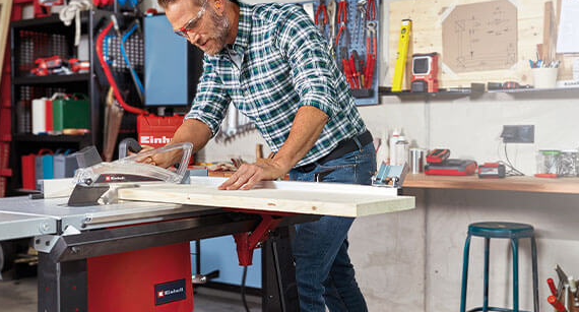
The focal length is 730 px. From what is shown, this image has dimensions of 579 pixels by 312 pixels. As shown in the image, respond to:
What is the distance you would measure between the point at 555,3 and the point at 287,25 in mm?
1815

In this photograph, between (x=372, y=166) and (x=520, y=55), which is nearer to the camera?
(x=372, y=166)

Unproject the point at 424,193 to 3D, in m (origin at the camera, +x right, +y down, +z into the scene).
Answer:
(0.73, 0.20, 3.93)

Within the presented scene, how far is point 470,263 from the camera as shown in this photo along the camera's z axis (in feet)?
12.4

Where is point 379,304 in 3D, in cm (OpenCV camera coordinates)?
(51, 83, 408)

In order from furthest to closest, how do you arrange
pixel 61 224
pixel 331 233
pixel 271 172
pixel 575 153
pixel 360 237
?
pixel 360 237 > pixel 575 153 > pixel 331 233 > pixel 271 172 > pixel 61 224

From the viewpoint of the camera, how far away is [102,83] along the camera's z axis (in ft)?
15.7

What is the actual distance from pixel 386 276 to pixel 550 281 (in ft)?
3.82

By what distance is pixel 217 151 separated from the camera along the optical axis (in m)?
4.76

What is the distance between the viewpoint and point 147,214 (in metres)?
1.75

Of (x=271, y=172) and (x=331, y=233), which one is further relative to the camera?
(x=331, y=233)

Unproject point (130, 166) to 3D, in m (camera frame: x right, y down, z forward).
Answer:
(-0.44, 0.03, 2.01)

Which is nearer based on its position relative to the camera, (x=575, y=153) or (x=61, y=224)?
(x=61, y=224)

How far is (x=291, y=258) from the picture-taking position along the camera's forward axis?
2.10 metres

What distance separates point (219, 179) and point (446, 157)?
5.42ft

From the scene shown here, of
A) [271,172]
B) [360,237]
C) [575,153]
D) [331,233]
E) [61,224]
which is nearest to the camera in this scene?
[61,224]

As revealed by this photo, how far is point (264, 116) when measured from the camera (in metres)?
2.41

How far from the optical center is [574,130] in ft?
11.4

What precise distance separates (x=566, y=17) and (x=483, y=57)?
44cm

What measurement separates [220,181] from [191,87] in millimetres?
2392

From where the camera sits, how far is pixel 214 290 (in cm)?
480

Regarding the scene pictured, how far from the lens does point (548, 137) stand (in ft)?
11.6

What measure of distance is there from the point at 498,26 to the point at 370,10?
2.38ft
